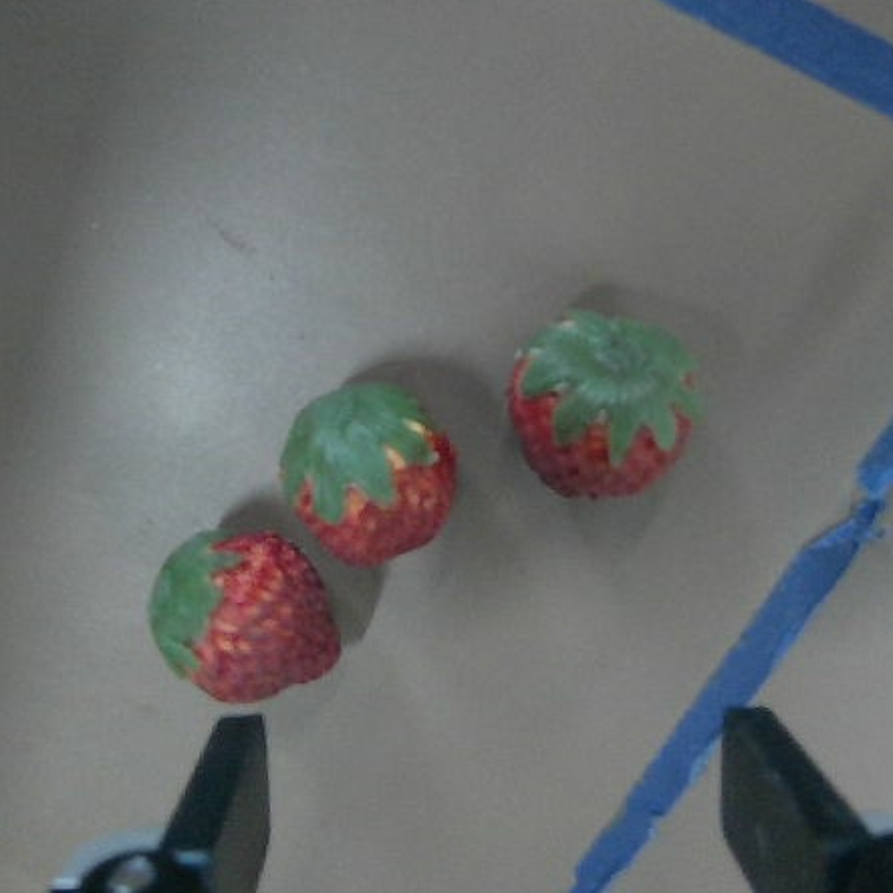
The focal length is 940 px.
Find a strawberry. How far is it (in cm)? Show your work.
Pixel: (240, 615)
Opposite edges: (159, 644), (322, 580)
Size in the image = √((322 - 159)² + (644 - 580)²) = 175 px
Physical size ≈ 3.3 cm
Distance from the camera = focal length · physical size / size in the image = 940 · 3.3 / 175 = 17.7 cm
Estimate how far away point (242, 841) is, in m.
0.130
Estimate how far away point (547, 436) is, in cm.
15.0
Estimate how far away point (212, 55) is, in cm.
16.3
